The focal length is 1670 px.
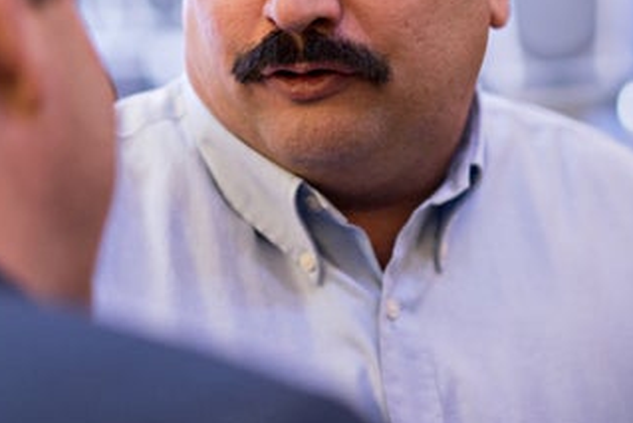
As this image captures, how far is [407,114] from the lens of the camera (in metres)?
1.73

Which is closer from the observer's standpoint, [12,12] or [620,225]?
[12,12]

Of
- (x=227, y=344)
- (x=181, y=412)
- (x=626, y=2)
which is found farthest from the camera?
(x=626, y=2)

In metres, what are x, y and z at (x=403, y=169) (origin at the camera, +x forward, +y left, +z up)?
(1.74, -0.09, 0.04)

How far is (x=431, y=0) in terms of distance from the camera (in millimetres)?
1788

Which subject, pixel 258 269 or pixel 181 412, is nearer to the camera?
pixel 181 412

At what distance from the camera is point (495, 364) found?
165 centimetres

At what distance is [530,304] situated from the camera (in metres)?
1.70

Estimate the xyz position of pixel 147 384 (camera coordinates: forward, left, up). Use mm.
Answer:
(690, 69, -71)

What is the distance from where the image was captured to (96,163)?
905 mm

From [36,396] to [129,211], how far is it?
1037mm

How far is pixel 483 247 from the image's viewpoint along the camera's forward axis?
174cm

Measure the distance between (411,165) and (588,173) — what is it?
225 millimetres

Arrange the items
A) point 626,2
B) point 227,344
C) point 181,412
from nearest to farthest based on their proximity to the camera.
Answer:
point 181,412
point 227,344
point 626,2

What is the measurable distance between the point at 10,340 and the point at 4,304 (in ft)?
0.12

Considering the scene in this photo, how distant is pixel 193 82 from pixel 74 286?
35.3 inches

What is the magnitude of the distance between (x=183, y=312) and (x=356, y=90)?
292mm

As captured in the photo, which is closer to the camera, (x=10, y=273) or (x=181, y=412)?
(x=181, y=412)

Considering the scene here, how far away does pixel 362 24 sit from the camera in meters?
1.75

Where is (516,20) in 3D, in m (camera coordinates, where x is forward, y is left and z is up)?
(5.40, -0.65, 0.62)

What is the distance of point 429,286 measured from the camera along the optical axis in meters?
1.68

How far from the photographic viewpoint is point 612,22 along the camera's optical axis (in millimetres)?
5373

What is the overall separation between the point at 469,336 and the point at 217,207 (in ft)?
0.94
